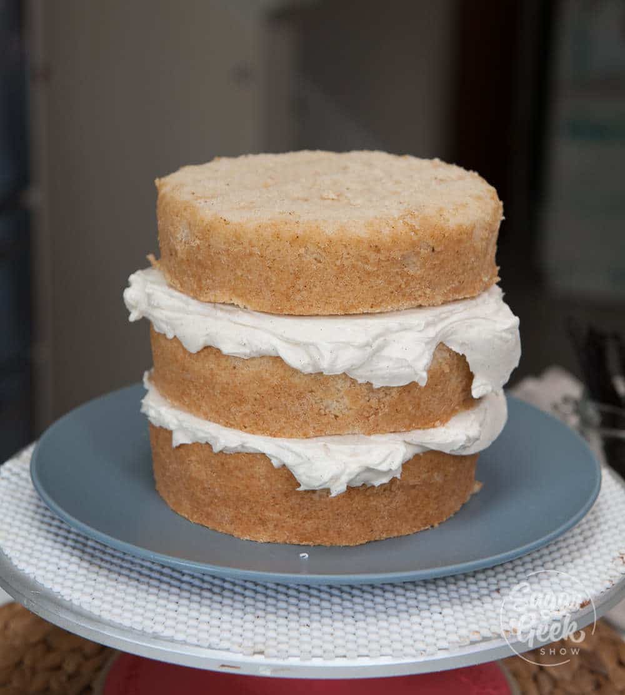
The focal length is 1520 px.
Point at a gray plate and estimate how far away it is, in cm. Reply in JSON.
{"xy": [472, 539], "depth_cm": 69.0}
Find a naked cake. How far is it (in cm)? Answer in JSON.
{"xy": [324, 343], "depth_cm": 65.2}
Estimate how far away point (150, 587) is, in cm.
66.5
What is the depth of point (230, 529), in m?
0.704
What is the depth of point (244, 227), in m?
0.661
